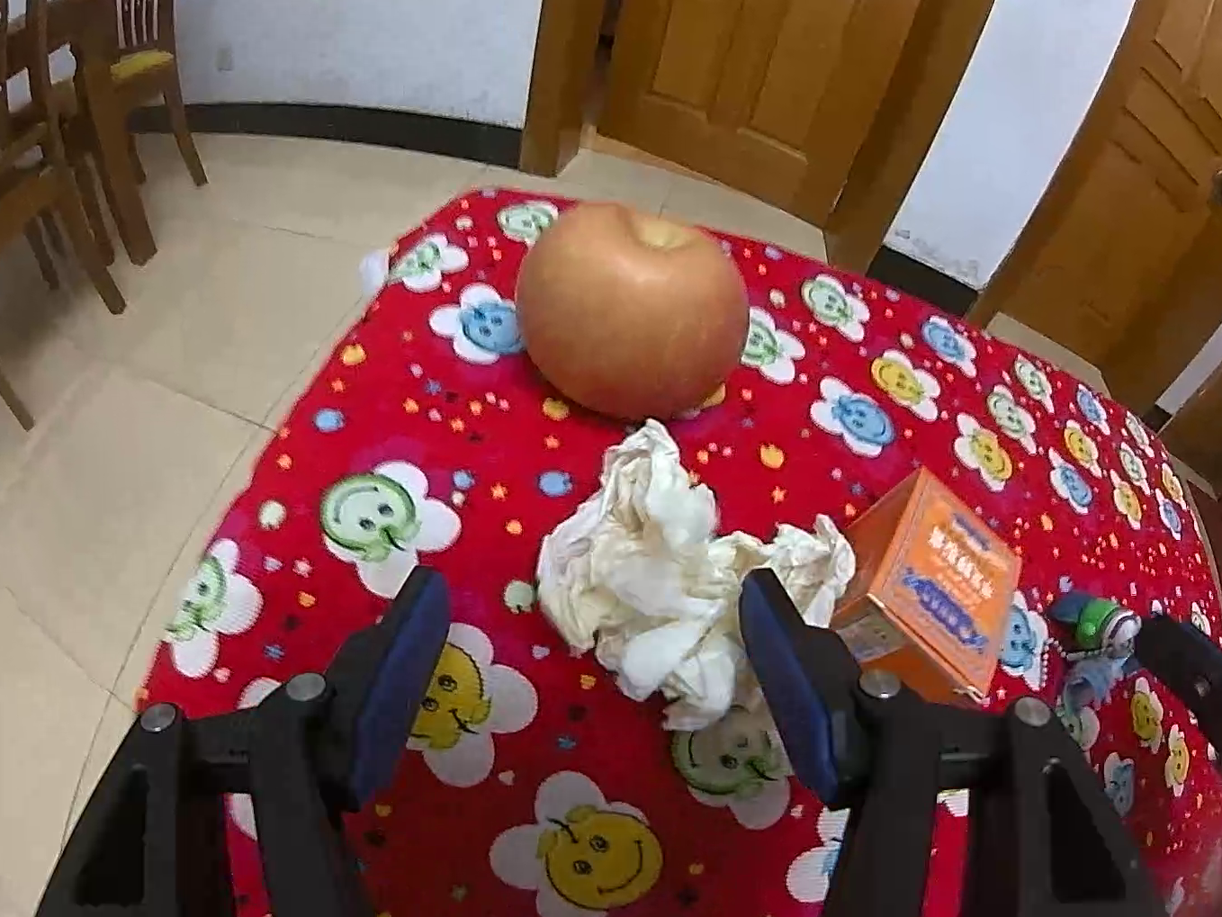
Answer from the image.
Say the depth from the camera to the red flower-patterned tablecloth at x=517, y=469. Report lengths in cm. 16.0cm
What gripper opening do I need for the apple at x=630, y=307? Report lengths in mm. 72mm
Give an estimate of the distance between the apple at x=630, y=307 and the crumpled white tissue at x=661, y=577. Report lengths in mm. 73mm
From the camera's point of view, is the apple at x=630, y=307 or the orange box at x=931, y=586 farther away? The apple
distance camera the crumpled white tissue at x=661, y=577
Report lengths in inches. 4.3in
